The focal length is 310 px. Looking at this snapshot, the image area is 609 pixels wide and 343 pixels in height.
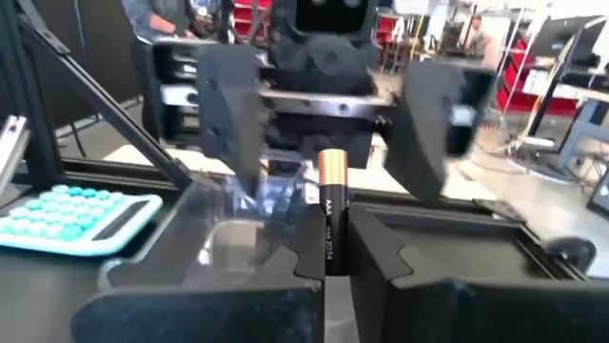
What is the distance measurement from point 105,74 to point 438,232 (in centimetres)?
348.6

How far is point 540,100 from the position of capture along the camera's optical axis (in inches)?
132.46

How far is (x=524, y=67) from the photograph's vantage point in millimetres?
3574

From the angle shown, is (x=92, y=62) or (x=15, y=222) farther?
(x=92, y=62)

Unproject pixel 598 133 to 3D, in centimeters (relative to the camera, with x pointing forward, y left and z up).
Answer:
(285.3, -276.6, 33.6)

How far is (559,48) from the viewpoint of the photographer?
3176 millimetres

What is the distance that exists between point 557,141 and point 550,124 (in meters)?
0.265

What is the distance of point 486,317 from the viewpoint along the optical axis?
0.039 meters

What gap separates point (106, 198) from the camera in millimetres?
406

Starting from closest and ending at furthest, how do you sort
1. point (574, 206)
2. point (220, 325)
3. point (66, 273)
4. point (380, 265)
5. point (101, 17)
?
point (220, 325) < point (380, 265) < point (66, 273) < point (574, 206) < point (101, 17)

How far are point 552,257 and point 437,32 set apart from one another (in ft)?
14.511

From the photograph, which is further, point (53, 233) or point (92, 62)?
point (92, 62)

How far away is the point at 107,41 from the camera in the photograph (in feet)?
9.749

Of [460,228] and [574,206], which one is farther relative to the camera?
[574,206]

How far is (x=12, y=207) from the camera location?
40.8 centimetres

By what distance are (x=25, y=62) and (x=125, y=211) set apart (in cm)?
23.3

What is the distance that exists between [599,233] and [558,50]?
2.111 m

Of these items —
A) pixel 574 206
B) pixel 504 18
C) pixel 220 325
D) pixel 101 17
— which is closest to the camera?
pixel 220 325

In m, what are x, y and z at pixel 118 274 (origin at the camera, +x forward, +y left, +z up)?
(0.203, 0.123, -0.070)

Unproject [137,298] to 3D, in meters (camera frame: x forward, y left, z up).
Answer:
(0.038, 0.020, -0.016)

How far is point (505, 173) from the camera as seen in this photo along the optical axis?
2997 mm

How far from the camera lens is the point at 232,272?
342 mm

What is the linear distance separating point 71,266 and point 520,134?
428.8 centimetres
